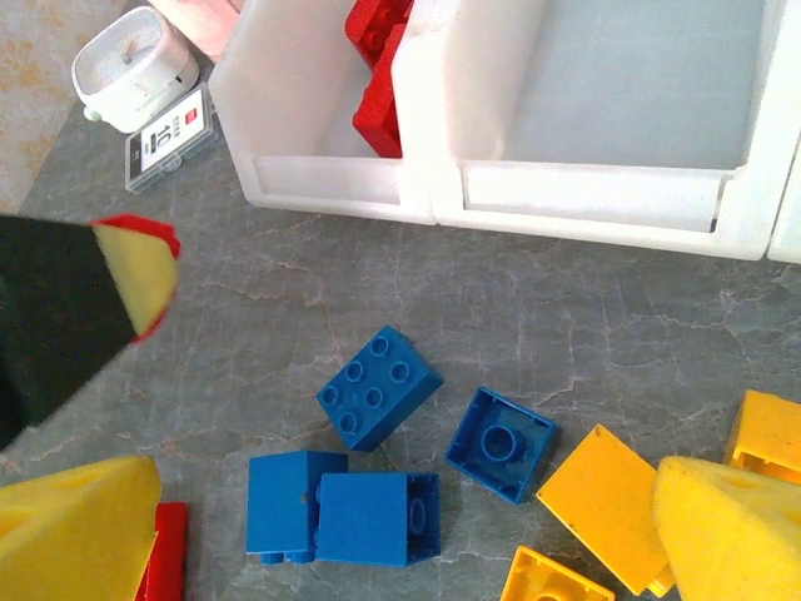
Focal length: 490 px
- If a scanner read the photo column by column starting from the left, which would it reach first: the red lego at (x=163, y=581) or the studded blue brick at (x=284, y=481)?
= the red lego
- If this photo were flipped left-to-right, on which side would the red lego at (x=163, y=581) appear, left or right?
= right
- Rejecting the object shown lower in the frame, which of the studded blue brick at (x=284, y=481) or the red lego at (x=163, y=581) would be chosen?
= the studded blue brick
